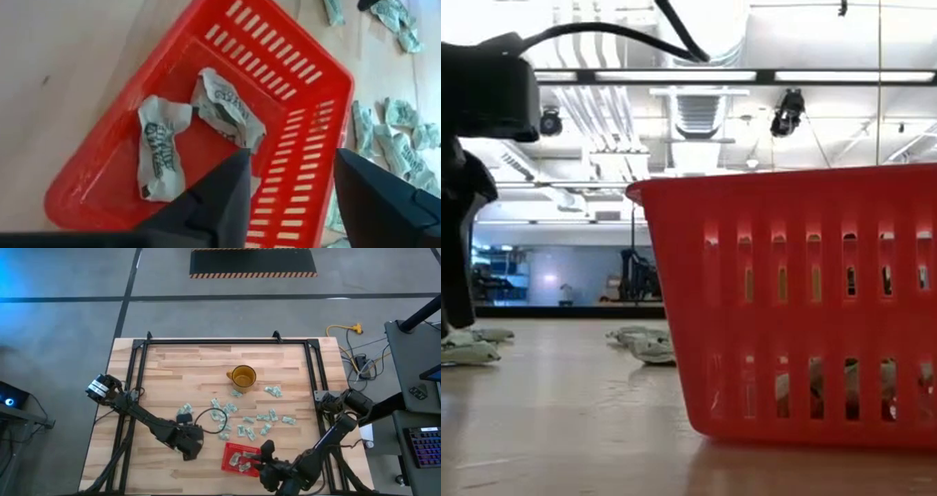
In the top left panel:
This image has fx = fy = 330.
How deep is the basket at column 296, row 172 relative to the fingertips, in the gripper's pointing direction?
7.6 cm in the pointing direction.

